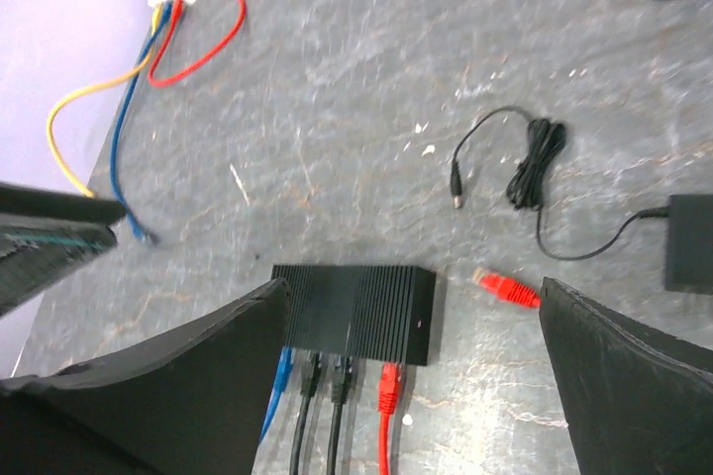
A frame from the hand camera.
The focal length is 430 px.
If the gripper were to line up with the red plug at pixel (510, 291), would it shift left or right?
right
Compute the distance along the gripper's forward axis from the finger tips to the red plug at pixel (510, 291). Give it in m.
0.063
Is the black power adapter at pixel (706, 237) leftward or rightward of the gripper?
right
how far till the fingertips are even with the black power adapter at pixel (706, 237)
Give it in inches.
2.1
